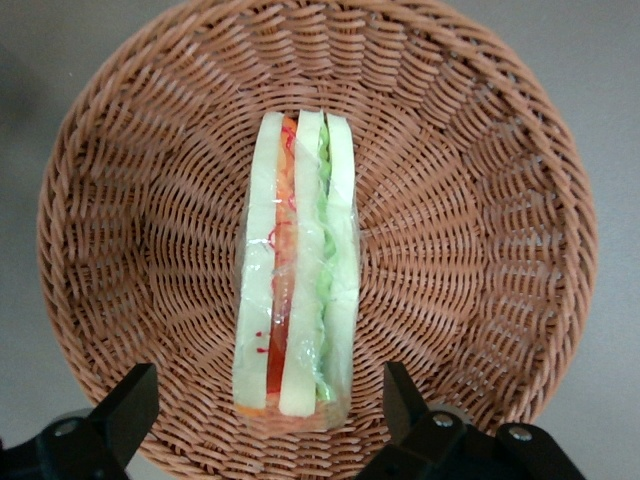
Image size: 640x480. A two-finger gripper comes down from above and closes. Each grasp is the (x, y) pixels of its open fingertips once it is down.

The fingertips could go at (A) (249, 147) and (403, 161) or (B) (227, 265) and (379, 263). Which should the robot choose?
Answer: B

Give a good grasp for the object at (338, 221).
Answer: [[223, 273], [383, 276]]

